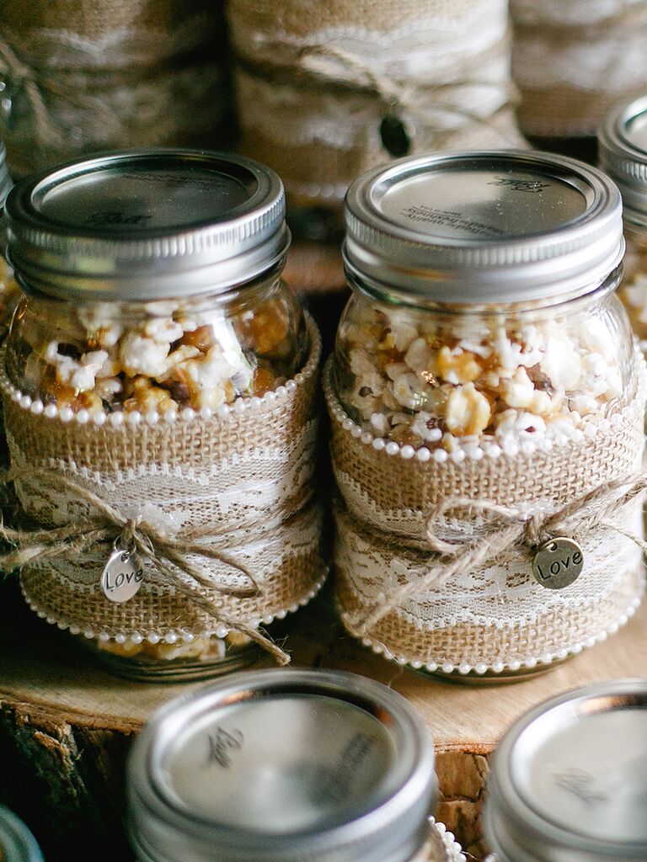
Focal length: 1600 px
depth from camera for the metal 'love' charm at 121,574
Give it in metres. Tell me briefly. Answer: It's 0.418 metres away.
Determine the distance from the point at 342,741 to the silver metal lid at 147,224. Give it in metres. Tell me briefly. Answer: Best guess: 0.140 metres.
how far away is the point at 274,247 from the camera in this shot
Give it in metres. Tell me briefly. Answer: I'd estimate 0.416 metres.
